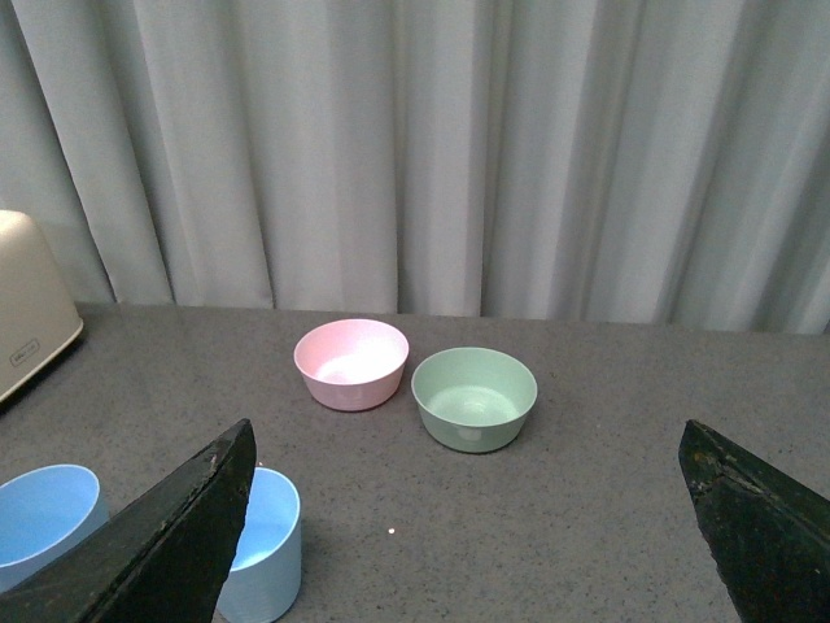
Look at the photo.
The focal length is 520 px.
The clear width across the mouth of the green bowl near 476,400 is 11.1 centimetres.
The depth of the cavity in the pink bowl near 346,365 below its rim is 4.6 centimetres.
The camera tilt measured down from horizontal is 29°.
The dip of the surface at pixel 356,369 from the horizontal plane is 16°.
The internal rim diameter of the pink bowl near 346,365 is 11.5 centimetres.
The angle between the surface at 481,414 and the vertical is 82°.
